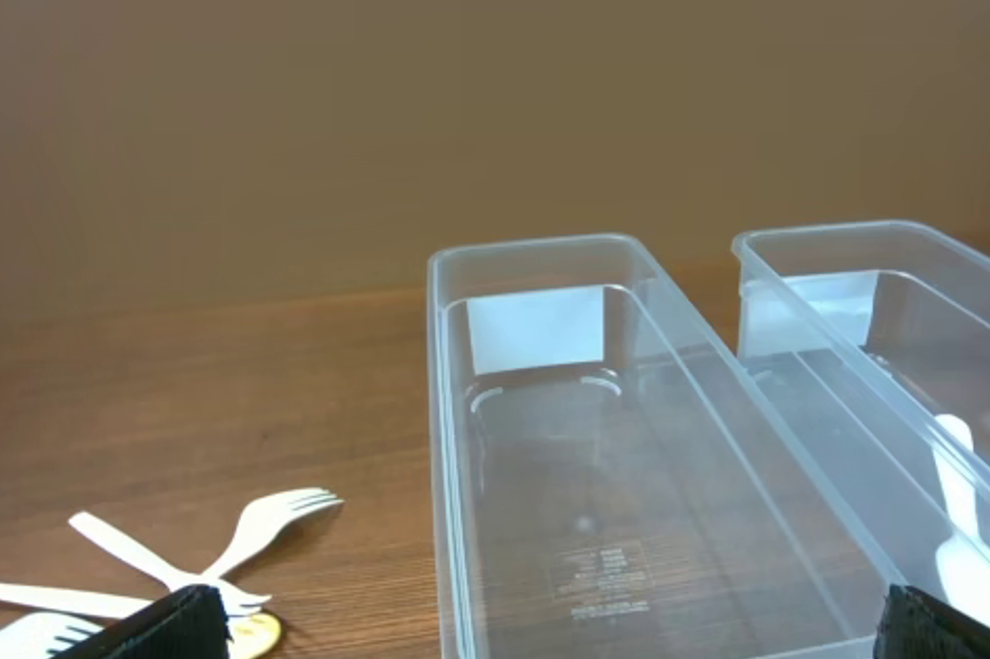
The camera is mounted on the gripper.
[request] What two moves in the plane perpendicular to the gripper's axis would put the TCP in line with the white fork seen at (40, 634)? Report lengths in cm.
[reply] 22.1 cm to the left; 15.4 cm down
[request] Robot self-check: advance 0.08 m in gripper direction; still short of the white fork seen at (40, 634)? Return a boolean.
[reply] true
